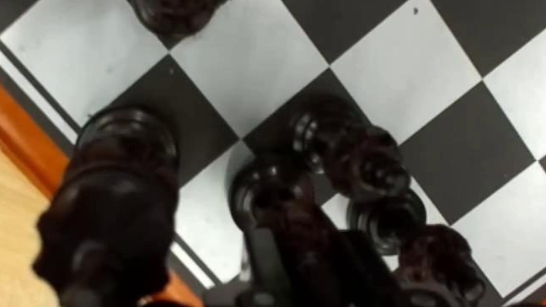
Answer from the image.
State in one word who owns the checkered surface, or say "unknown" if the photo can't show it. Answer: Unknown
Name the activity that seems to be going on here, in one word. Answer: Chess
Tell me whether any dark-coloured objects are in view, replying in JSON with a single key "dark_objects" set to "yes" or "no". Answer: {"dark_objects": "yes"}
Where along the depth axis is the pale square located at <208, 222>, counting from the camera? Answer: about 227 millimetres
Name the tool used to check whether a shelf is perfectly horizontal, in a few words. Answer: A spirit level
